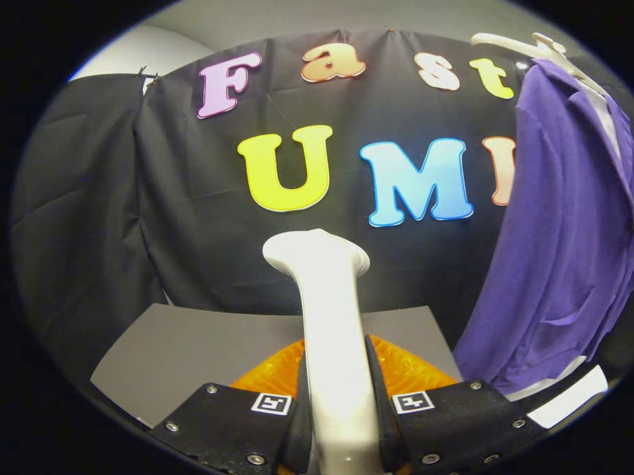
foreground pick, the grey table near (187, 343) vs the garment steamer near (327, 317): the garment steamer
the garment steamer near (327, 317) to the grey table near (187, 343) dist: 27.5 cm
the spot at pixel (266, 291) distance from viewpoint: 78.4 cm
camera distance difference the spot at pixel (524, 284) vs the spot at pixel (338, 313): 5.3 cm
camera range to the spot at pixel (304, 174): 71.6 cm
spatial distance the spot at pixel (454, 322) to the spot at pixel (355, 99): 105.2 cm
